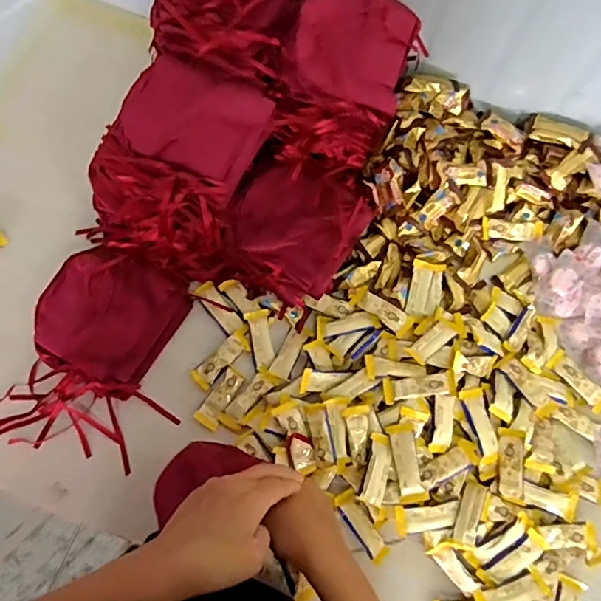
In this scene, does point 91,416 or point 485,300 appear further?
point 485,300

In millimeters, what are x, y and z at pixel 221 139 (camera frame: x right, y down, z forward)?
(-90, -182, 557)

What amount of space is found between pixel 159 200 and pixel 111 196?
0.214 ft

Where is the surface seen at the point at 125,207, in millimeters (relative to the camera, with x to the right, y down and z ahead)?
(-205, -109, 579)

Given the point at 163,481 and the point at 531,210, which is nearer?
the point at 163,481

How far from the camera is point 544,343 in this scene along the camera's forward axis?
25.32 inches

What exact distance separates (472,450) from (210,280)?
38.3 cm

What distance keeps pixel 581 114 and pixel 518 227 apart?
16.6cm

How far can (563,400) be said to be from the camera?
0.62 metres

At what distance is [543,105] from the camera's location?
67.1cm

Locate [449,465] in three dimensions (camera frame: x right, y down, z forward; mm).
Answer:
(168, 187, 558)

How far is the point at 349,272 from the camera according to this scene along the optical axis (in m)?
0.65

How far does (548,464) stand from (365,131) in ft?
1.51

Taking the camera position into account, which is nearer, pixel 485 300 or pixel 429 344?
pixel 429 344

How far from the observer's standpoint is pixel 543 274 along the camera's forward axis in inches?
26.30

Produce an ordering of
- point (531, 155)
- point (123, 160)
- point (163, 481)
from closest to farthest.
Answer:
point (163, 481) < point (123, 160) < point (531, 155)

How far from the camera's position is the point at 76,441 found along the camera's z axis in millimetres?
583

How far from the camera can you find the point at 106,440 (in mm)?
586

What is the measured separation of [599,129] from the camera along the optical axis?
26.24 inches

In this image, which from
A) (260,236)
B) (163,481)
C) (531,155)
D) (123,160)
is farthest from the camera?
(531,155)

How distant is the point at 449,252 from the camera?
2.206 feet

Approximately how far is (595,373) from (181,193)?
561 mm

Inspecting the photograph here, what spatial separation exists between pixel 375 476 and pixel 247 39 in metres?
0.51
